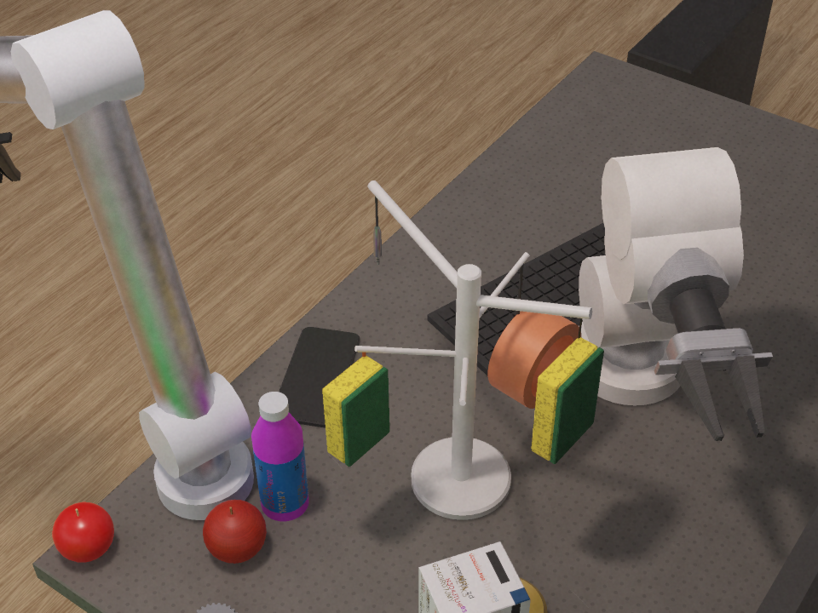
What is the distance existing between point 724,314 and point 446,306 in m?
0.359

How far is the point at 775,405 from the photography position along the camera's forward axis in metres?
1.492

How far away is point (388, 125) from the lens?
120.30 inches

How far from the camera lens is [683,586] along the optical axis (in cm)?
130.9

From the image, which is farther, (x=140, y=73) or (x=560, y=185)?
(x=560, y=185)

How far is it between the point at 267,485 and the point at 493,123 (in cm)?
188.0

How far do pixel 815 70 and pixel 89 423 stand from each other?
2048 mm

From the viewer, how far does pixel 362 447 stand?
1256mm

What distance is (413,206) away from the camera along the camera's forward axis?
2.828 m

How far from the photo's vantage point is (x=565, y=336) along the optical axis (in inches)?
53.38

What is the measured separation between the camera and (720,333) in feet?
4.060

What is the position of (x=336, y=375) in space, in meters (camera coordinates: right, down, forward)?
(-0.089, 0.084, 1.519)

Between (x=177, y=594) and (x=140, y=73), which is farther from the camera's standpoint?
(x=177, y=594)

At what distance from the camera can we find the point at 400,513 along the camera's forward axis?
4.520 feet

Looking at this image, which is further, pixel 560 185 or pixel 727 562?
pixel 560 185

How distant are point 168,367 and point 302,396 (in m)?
0.261

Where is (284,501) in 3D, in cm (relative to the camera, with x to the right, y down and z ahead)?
(-13.5, 21.0, 134.6)
